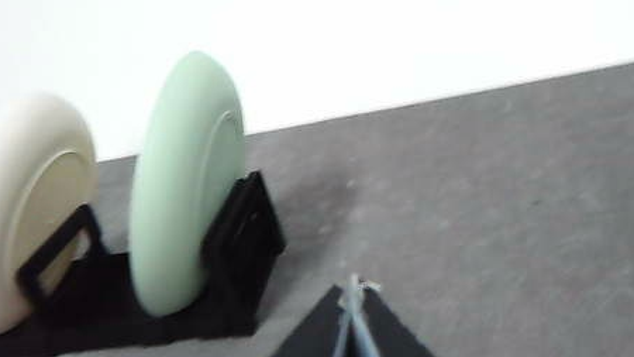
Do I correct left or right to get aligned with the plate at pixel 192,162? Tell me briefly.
The answer is left.
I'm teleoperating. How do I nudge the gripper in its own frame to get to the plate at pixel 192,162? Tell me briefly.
Shift 0.106 m left, 0.068 m down and 0.268 m forward.
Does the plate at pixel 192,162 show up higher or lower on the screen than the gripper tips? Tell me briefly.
The plate at pixel 192,162 is higher in the frame.
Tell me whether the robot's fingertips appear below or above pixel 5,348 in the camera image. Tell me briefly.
In the camera image, the robot's fingertips are above pixel 5,348.
